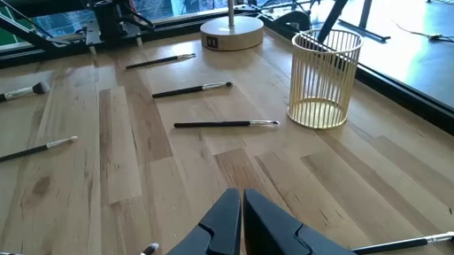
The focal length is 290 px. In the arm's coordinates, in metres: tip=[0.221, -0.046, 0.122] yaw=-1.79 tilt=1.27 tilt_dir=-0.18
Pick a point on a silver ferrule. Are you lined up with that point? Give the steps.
Silver ferrule: at (441, 237)
Spot straight below the gripper: below the image
Gap right in the image ≈ 0.159 m
Gap up in the image ≈ 0.067 m
Image right, in the arm's axes = (cos(yaw), sin(yaw)) = (cos(-1.79), sin(-1.79)) = (-0.217, -0.976)
Image up, in the arm's axes = (-sin(yaw), cos(yaw)) = (0.976, -0.217)
Move = gap right · image right + gap up · image up = 0.159 · (-0.217, -0.976) + 0.067 · (0.976, -0.217) = (0.031, -0.170) m
Goal = tip + move = (0.221, -0.046) + (0.031, -0.170) = (0.252, -0.216) m
Length of the move = √(0.031² + (-0.170)²) = 0.173 m
Lined up (within 0.02 m)? 0.173 ≥ 0.02, so no
